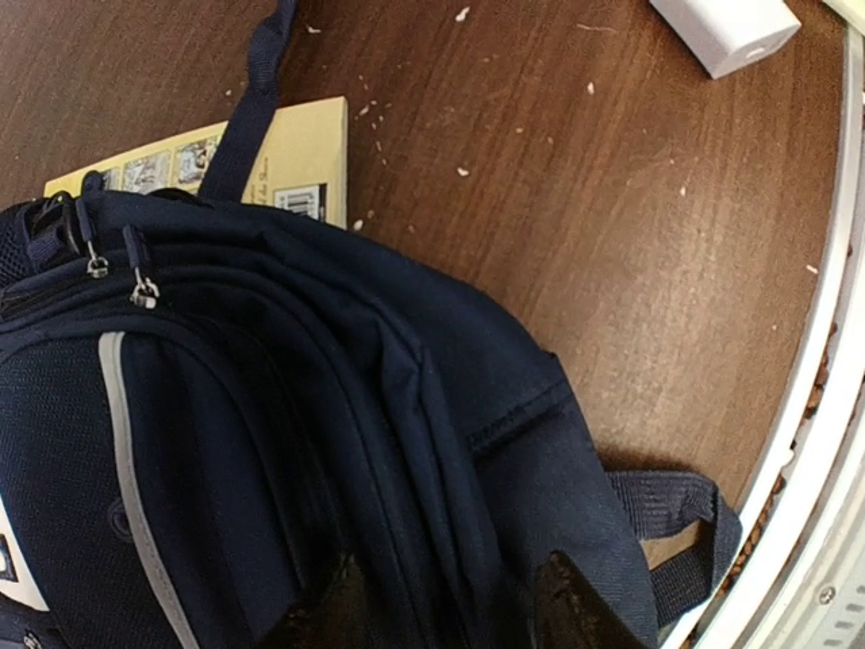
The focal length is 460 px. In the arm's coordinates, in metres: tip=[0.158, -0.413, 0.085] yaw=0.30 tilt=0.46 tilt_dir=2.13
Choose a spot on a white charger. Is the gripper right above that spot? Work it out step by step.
White charger: pixel (731, 34)
Going straight down, the gripper lands at: (450, 569)
Gap right in the picture ≈ 0.105 m
Gap up in the picture ≈ 0.172 m
Picture right, in the arm's axes = (cos(yaw), sin(yaw)) = (cos(0.30), sin(0.30)) = (0.955, 0.296)
Picture up, in the arm's axes = (-sin(yaw), cos(yaw)) = (-0.296, 0.955)
Move = gap right * picture right + gap up * picture up = 0.105 * (0.955, 0.296) + 0.172 * (-0.296, 0.955) = (0.049, 0.195) m
Target = tip + move = (0.158, -0.413) + (0.049, 0.195) = (0.207, -0.218) m
Length of the move = sqrt(0.049^2 + 0.195^2) = 0.201 m
Lined up (within 0.02 m)? 0.201 >= 0.02, so no
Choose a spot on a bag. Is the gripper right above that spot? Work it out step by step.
Bag: pixel (280, 436)
Going straight down, the gripper lands at: (450, 569)
Gap right in the picture ≈ -0.040 m
Gap up in the picture ≈ 0.031 m
Picture right, in the arm's axes = (cos(yaw), sin(yaw)) = (cos(0.30), sin(0.30)) = (0.955, 0.296)
Picture up, in the arm's axes = (-sin(yaw), cos(yaw)) = (-0.296, 0.955)
Move = gap right * picture right + gap up * picture up = -0.040 * (0.955, 0.296) + 0.031 * (-0.296, 0.955) = (-0.047, 0.018) m
Target = tip + move = (0.158, -0.413) + (-0.047, 0.018) = (0.111, -0.395) m
Length of the move = sqrt((-0.047)^2 + 0.018^2) = 0.050 m
Lined up (within 0.02 m)? 0.050 >= 0.02, so no
